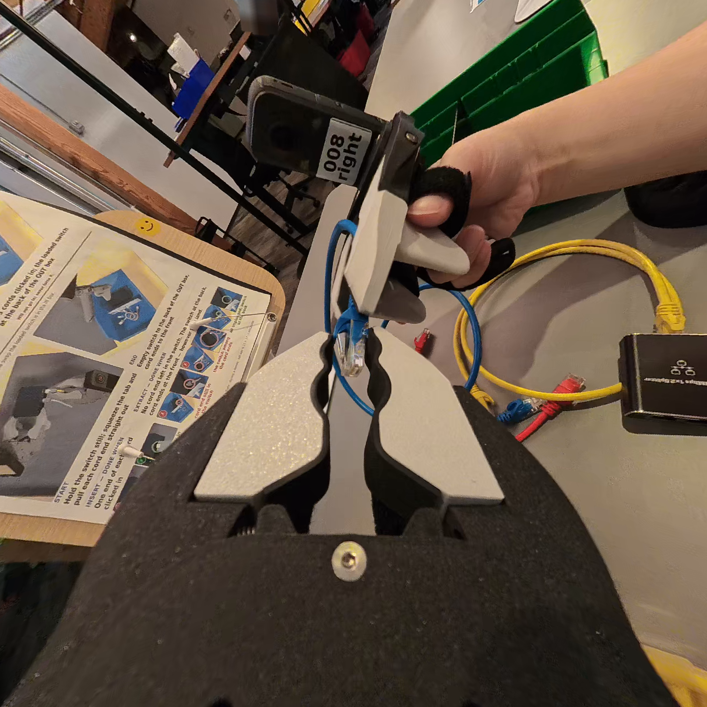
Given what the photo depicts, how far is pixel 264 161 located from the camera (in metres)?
0.203

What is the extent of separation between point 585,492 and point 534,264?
228mm

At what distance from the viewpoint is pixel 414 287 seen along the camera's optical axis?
0.623 feet

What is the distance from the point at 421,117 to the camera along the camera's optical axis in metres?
0.454

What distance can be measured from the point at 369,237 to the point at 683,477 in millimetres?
253

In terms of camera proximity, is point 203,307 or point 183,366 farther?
point 203,307

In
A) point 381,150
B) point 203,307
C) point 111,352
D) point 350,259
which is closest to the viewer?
point 350,259

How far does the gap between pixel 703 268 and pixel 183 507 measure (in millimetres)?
363

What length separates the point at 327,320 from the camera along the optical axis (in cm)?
27.7

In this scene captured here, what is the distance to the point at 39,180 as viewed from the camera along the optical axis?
338.8cm

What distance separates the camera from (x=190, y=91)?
1.821 metres

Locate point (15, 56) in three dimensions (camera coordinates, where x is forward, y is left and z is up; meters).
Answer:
(3.471, 3.953, 3.470)

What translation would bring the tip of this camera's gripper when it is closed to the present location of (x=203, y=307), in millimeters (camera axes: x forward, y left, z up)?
(218, 182, 48)

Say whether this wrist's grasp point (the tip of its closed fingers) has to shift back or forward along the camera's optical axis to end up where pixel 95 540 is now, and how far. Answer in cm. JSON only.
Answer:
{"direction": "forward", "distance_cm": 12.0}

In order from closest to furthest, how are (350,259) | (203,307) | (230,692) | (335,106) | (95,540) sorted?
(230,692)
(350,259)
(335,106)
(95,540)
(203,307)

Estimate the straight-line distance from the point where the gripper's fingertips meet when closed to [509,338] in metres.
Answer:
0.232

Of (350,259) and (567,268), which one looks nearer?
(350,259)

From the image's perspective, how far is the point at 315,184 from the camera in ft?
10.248

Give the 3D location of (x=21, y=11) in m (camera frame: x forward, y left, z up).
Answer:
(3.294, 3.686, 3.793)

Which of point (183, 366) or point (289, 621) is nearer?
point (289, 621)

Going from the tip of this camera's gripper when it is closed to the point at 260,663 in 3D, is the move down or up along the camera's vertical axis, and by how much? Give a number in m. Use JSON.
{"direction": "down", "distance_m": 0.049}

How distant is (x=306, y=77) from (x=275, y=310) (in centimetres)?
136.0

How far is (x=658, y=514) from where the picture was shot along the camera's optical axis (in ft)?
0.632

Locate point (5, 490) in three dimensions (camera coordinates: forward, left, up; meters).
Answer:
(0.246, 0.289, -0.114)

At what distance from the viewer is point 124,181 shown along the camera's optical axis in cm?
235.1

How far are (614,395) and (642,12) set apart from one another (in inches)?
20.01

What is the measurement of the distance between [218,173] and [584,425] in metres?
5.972
